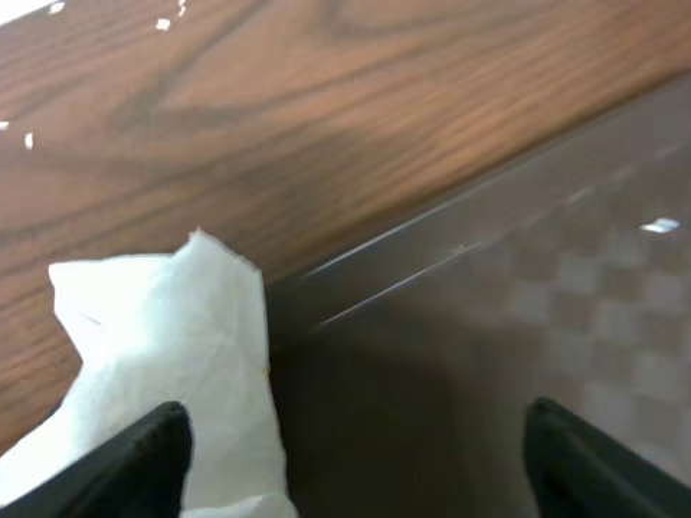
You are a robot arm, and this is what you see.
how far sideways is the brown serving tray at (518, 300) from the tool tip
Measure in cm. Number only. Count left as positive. -5.0
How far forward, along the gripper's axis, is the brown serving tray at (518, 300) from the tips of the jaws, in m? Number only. 0.052
